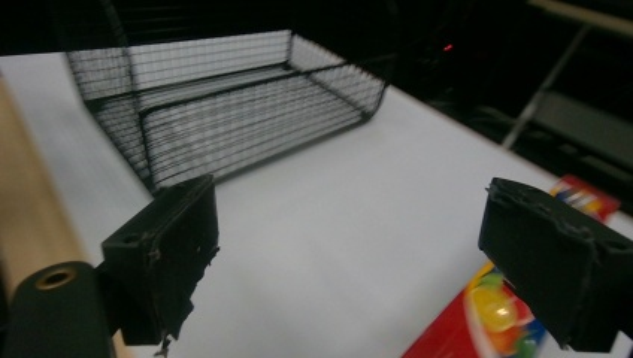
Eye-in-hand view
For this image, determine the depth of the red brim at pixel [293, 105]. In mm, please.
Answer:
No red brim in view.
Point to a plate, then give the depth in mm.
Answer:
Not in view.
